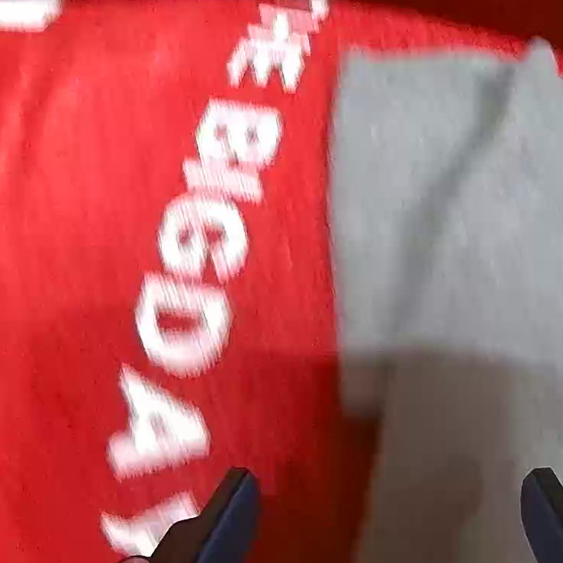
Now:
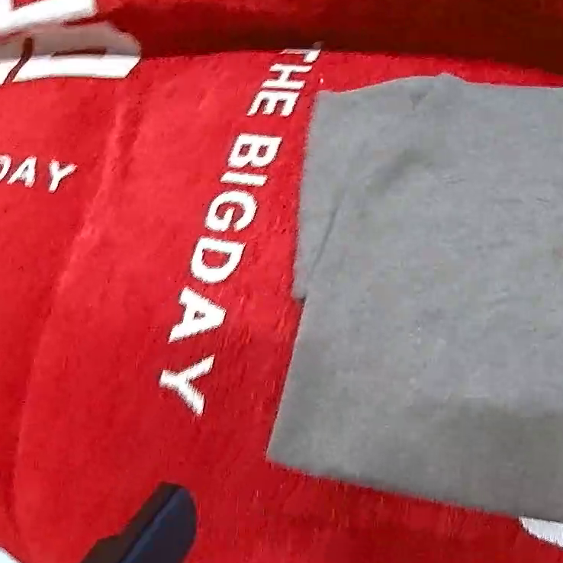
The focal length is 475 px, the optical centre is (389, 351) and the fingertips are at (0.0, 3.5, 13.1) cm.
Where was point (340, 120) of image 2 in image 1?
[383, 103]
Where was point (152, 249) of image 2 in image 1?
[76, 292]
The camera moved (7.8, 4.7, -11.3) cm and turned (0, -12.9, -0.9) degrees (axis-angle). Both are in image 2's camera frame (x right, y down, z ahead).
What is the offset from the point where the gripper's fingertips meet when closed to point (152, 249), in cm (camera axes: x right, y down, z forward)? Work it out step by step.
Same point in image 1: (76, 292)
Lens distortion: large, but it mostly cancels out here
With the camera's turn undone = (76, 292) rotated by (0, 12.9, 0.9) degrees = (212, 295)
Parallax in x = 212 - 152 = 60 px
Pixels from centre = 212 - 389 = -177 px
Depth = (focal length × move right - pixels from centre × move ahead) / parallax = (475 × 7.8 - (-177) × (-11.3)) / 60 = (3705 - 2000.1) / 60 = 1704.9 / 60 = 28.4 cm
Right of the camera ≈ -15.9 cm
Down from the camera ≈ -6.8 cm
From the fingertips = (right, down, depth) - fingertips = (-15.9, -6.8, 28.4) - (0.0, 3.5, 13.1) = (-15.9, -10.3, 15.3) cm
Between the fingers? no
